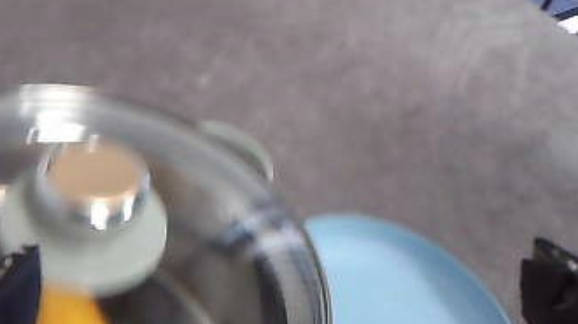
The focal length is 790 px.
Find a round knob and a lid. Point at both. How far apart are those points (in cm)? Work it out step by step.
Round knob: at (98, 181), depth ≈ 33.0 cm
Lid: at (149, 219), depth ≈ 34.9 cm
Gap in the image plane ≈ 2.6 cm
Depth gap = 34.9 − 33.0 = 1.9 cm
Straight-line distance = √(gap in the image plane² + depth gap²) = √(2.6² + 1.9²) = 3.2 cm
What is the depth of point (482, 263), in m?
0.646
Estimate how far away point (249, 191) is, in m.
0.437
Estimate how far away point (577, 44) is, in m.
1.016
